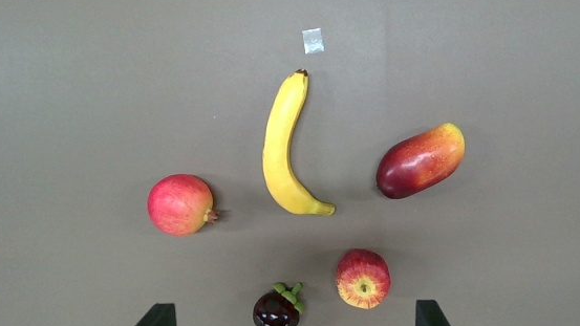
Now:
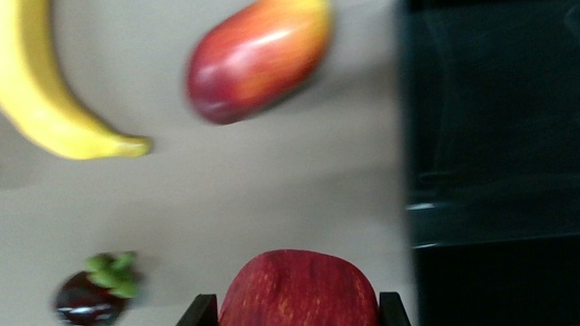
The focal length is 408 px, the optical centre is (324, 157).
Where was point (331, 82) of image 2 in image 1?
[452, 180]
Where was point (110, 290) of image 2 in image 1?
[293, 305]
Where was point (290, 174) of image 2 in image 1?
[419, 235]
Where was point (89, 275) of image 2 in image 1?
[279, 293]
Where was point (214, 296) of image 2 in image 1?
on the gripper
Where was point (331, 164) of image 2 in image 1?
[446, 230]
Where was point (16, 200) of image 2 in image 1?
[232, 240]
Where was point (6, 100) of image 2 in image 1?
[270, 174]
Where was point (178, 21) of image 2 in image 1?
[368, 138]
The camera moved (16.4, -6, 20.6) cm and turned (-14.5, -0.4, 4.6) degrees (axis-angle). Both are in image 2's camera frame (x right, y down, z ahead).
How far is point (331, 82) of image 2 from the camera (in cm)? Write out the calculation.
Same point in image 1: (452, 180)
Lens distortion: small
With the camera's turn undone = (452, 180) rotated by (14.5, 0.4, -4.6) degrees = (455, 65)
Parallax in x = 455 - 331 = 124 px
Pixels from centre = 455 - 324 = 131 px
Depth = (focal length * move right - pixels from centre * move ahead) / parallax = (408 * 16.4 - 131 * 20.6) / 124 = (6691.2 - 2698.6) / 124 = 3992.6 / 124 = 32.2 cm
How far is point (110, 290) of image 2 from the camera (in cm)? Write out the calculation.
Same point in image 1: (293, 305)
Lens distortion: small
With the camera's turn undone = (293, 305) rotated by (14.5, 0.4, -4.6) degrees = (305, 198)
Parallax in x = 305 - 110 = 195 px
Pixels from centre = 305 - 324 = -19 px
Depth = (focal length * move right - pixels from centre * move ahead) / parallax = (408 * 16.4 - (-19) * 20.6) / 195 = (6691.2 - (-391.4)) / 195 = 7082.6 / 195 = 36.3 cm
